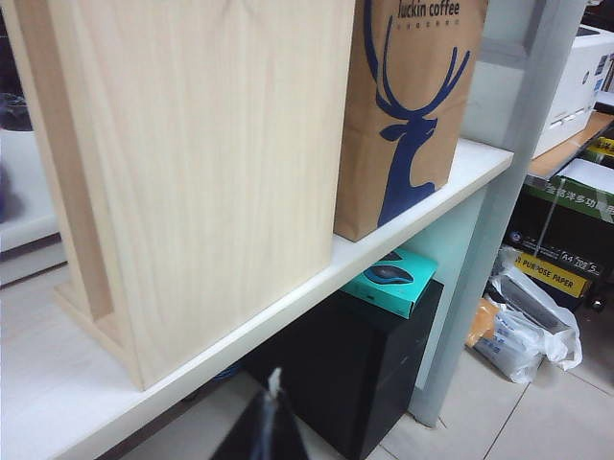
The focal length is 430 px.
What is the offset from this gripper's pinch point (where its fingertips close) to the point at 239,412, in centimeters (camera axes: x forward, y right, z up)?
(86.4, -15.7, -36.1)

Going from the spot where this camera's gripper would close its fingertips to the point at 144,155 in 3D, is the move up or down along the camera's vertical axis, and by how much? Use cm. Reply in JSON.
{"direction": "up", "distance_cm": 7.6}

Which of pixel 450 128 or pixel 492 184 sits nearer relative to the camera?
pixel 450 128

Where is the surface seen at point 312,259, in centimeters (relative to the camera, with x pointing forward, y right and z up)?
(39.1, -0.3, -2.5)

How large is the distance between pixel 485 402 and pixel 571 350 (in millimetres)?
255

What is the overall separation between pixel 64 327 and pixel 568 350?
114.1 cm

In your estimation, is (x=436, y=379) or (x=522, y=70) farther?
(x=436, y=379)

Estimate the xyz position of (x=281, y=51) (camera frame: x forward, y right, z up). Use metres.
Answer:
(0.271, -0.021, 0.112)

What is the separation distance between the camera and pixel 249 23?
244 millimetres

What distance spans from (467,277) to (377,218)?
1.578 ft

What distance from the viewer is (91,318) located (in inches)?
11.99

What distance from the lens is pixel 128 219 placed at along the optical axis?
227 mm

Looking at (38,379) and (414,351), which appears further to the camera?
(414,351)

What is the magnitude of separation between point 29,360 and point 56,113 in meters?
0.169

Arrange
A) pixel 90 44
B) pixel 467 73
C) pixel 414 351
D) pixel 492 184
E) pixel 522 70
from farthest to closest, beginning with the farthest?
pixel 414 351 → pixel 492 184 → pixel 522 70 → pixel 467 73 → pixel 90 44

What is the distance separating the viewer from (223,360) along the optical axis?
0.323 meters

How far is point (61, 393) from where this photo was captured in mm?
274

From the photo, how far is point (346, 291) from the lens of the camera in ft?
2.633

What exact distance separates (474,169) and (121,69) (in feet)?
1.862

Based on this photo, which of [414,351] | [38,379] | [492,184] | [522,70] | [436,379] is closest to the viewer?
[38,379]

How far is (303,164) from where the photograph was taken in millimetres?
330

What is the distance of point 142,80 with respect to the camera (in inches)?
8.11

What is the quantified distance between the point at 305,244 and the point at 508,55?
0.536m

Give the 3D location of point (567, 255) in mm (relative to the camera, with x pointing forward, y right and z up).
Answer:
(1160, 668, -64)

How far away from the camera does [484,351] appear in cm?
113.7

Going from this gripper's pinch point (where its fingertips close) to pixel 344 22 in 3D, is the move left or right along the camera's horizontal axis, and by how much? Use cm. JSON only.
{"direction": "right", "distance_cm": 3.0}

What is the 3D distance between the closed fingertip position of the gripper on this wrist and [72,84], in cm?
16.9
